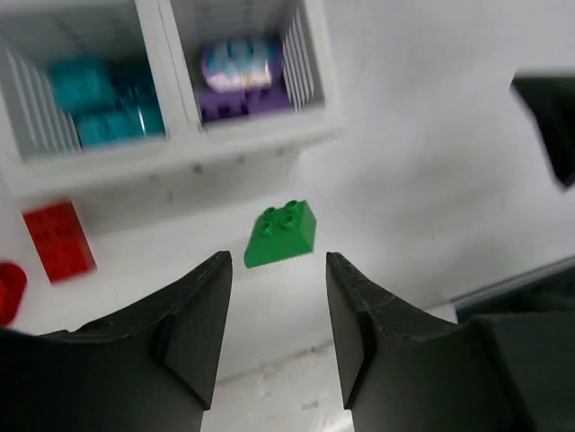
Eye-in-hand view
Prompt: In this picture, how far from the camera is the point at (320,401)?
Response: approx. 14.0in

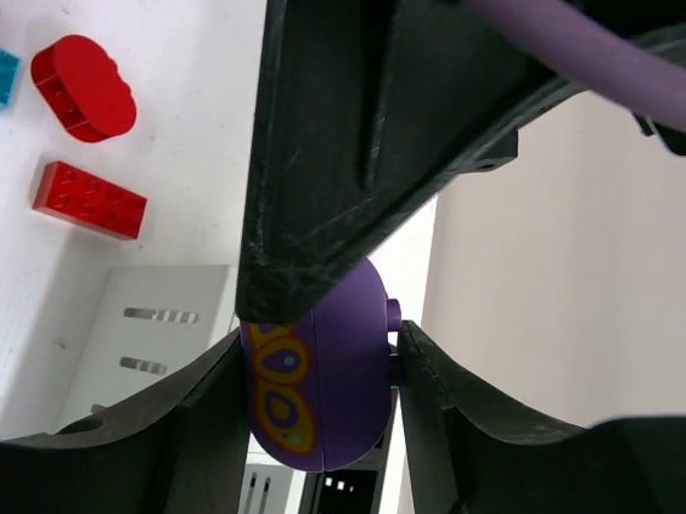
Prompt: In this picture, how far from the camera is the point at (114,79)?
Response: approx. 12.5in

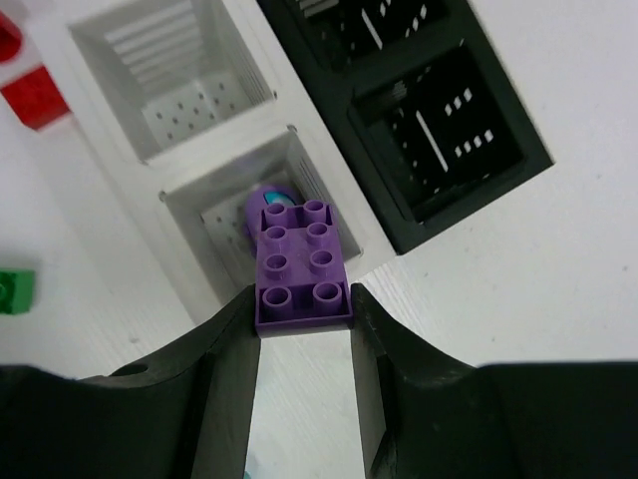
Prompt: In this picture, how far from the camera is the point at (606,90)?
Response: approx. 15.0in

